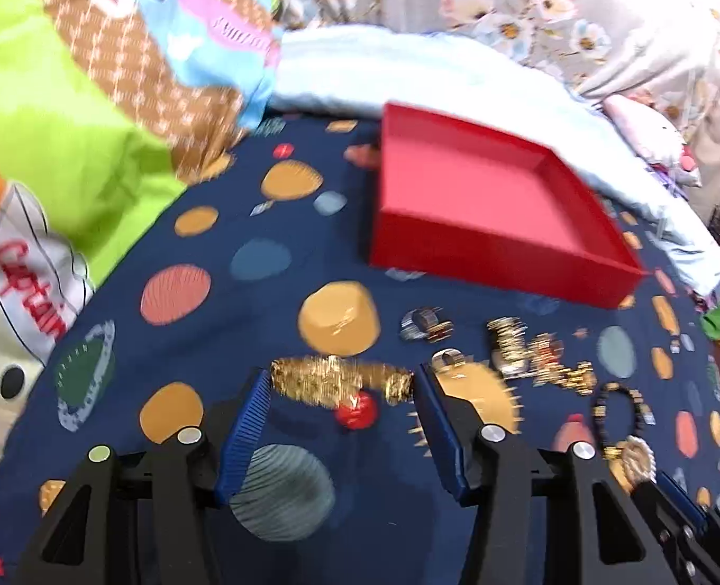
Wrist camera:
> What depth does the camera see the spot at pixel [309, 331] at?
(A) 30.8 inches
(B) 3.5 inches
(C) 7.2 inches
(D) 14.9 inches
(C)
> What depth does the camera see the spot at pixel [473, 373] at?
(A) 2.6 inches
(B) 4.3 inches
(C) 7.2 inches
(C)
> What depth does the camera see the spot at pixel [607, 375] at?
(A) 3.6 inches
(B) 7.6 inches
(B)
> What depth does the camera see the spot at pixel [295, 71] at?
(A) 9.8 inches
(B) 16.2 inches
(B)
